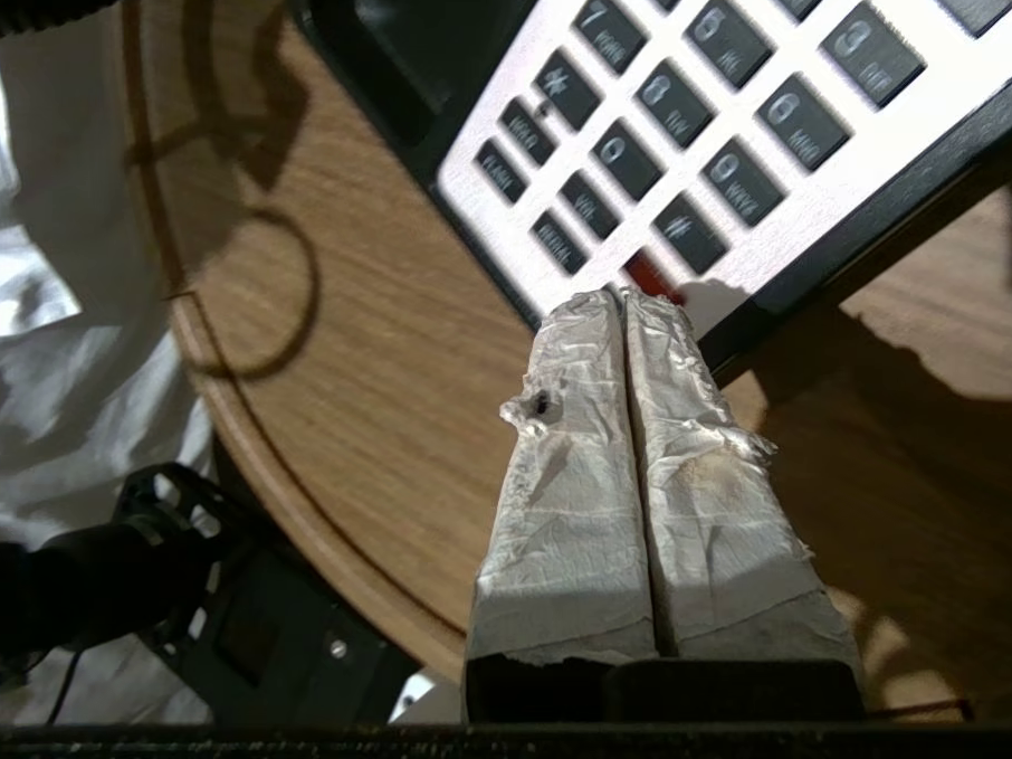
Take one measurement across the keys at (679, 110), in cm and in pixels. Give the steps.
True size ~ 1.5 cm
Opposite edges: (650, 77), (698, 133)
Apparent size = sqrt((698 - 650)**2 + (133 - 77)**2) = 74 px
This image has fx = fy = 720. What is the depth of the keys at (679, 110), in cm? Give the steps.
Distance = focal length * true size / apparent size = 720 * 1.5 / 74 = 14.6 cm
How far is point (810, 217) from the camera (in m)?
0.13
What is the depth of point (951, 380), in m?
0.15
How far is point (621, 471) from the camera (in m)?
0.09
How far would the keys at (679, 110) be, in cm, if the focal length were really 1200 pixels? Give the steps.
Distance = focal length * true size / apparent size = 1200 * 1.5 / 74 = 24.3 cm
